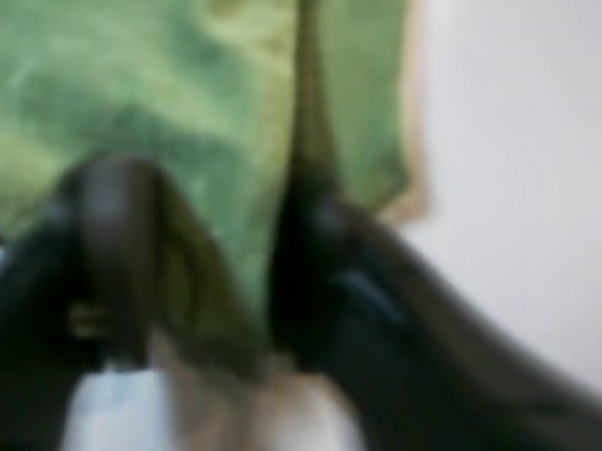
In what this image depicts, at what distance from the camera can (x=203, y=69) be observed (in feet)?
0.359

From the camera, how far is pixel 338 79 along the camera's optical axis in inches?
4.41

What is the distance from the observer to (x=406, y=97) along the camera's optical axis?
0.383ft

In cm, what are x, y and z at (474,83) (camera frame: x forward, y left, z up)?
(12.4, -3.8, 3.2)

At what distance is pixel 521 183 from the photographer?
121 mm

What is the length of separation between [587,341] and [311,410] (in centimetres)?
6.0

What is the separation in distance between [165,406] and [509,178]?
0.088 meters

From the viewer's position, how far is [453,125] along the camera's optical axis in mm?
122

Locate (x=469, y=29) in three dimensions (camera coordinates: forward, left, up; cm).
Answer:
(12.5, -3.7, 4.5)

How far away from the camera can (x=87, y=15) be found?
11.1 centimetres

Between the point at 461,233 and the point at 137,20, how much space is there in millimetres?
86

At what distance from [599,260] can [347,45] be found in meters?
0.070

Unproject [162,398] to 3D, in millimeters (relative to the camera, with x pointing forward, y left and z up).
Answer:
(100, 28, -35)

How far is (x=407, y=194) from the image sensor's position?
117 millimetres

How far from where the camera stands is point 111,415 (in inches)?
3.87

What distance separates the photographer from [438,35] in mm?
123

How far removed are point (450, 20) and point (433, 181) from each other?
38 mm
